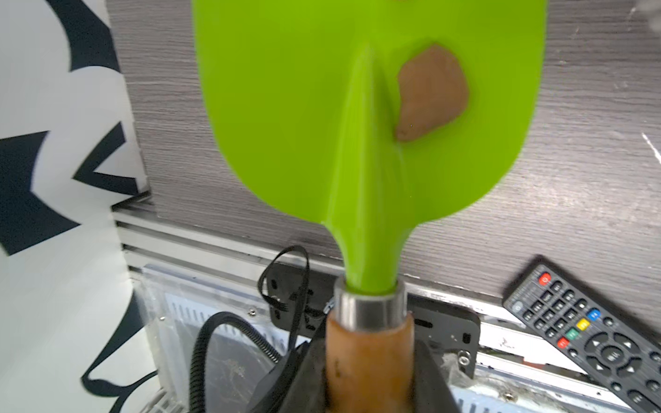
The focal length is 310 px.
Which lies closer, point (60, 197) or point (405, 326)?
point (405, 326)

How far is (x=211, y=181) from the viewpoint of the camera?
0.308 m

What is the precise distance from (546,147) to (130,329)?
19.84 inches

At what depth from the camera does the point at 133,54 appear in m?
0.288

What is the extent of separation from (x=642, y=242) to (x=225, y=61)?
9.61 inches

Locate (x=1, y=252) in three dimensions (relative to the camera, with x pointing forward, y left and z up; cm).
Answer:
(31.4, 28.7, -3.6)

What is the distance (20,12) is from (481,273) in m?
0.430

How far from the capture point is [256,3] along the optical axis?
2.37 inches

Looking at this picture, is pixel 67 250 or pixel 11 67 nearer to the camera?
pixel 11 67

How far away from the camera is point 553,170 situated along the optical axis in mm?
181

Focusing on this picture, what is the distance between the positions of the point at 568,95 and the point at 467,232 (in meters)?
0.103

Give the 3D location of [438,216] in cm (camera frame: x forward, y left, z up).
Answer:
(7.3, -2.6, -0.2)

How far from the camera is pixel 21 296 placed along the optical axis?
334mm

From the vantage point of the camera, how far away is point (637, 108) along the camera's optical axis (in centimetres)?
15.1

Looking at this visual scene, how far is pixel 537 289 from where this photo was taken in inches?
8.06

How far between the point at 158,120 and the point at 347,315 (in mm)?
302

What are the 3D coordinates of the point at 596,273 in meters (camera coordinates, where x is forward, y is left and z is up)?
(0.193, -0.176, -0.042)

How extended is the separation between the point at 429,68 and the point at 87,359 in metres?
0.495

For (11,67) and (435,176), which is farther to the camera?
(11,67)

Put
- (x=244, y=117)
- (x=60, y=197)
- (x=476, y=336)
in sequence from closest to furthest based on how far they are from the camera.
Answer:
(x=244, y=117)
(x=476, y=336)
(x=60, y=197)

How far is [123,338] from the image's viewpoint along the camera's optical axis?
0.443 meters

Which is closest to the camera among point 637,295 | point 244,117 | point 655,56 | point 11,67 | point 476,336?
point 244,117

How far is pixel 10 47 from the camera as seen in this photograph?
28.7 cm
